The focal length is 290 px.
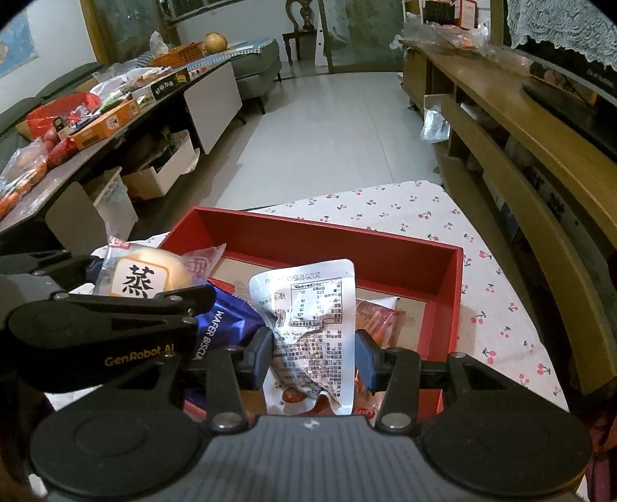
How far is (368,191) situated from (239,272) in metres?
0.206

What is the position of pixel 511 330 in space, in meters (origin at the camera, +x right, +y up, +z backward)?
(0.200, -0.061, -0.231)

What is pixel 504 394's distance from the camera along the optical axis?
5.7 centimetres

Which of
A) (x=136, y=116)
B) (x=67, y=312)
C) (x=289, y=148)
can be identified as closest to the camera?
(x=67, y=312)

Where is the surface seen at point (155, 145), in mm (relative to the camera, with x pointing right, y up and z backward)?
(-517, 409, -798)

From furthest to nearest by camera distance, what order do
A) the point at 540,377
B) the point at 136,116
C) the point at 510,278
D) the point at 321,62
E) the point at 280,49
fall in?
the point at 280,49, the point at 321,62, the point at 136,116, the point at 510,278, the point at 540,377

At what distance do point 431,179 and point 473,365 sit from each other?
914mm

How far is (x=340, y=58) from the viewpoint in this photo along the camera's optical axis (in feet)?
6.564

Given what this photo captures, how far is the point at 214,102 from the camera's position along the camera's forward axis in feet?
3.298

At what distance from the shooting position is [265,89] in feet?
4.615

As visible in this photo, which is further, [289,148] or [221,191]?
[289,148]

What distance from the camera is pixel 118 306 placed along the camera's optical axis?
10.5 cm

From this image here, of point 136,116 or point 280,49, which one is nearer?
point 136,116

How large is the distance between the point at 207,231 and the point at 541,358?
395mm

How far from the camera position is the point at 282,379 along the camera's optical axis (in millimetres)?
139

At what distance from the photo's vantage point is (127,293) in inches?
5.64

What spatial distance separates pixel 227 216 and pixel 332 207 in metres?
0.143

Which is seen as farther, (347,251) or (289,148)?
(289,148)

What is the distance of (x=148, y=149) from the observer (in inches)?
30.34

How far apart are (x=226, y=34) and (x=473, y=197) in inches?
141.16

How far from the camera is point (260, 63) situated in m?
1.224

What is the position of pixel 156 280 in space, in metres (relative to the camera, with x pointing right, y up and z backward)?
(-0.090, -0.007, -0.151)

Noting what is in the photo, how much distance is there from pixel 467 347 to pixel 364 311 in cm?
11.7
